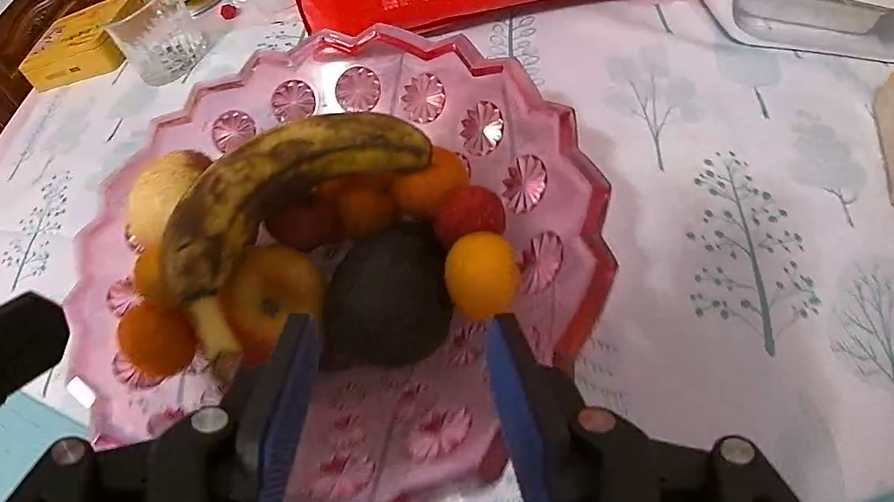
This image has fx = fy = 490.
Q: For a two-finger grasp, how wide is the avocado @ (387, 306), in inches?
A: 2.1 in.
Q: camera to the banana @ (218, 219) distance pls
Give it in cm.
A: 19.4 cm.
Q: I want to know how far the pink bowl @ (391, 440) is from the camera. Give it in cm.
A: 18.4 cm.
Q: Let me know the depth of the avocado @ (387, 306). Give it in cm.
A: 20.0 cm.
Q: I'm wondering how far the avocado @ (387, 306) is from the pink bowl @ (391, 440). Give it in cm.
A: 5.7 cm.
